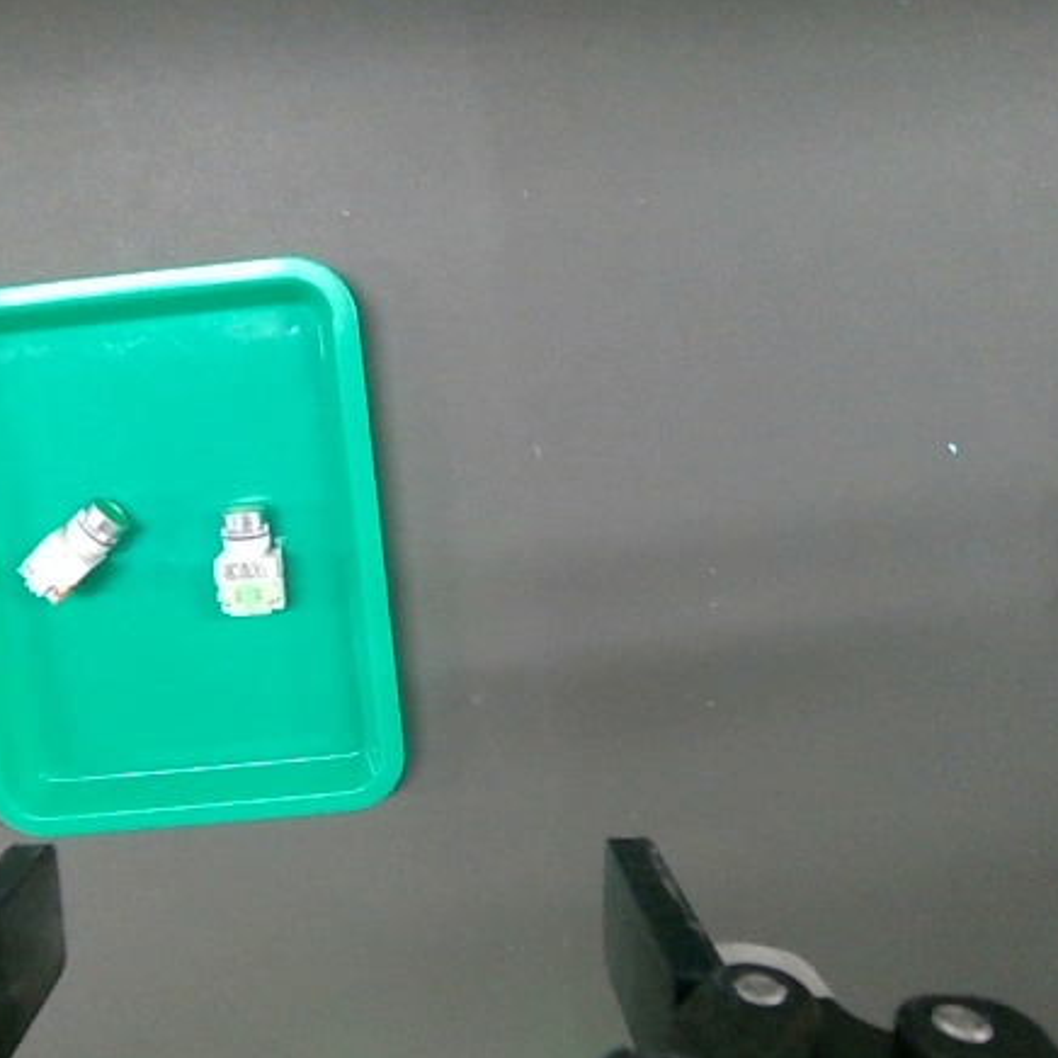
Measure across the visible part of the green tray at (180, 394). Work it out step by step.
Physical size ≈ 32.9 cm
Edges: (119, 278), (178, 823)
Size in the image = sqrt((178 - 119)^2 + (823 - 278)^2) = 548 px
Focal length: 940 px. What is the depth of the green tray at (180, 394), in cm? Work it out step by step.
Depth = focal length * physical size / size in the image = 940 * 32.9 / 548 = 56.4 cm
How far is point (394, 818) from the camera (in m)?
0.613
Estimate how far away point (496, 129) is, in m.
0.523
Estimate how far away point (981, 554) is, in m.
0.572
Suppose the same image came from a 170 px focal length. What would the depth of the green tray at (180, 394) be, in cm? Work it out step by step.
Depth = focal length * physical size / size in the image = 170 * 32.9 / 548 = 10.2 cm
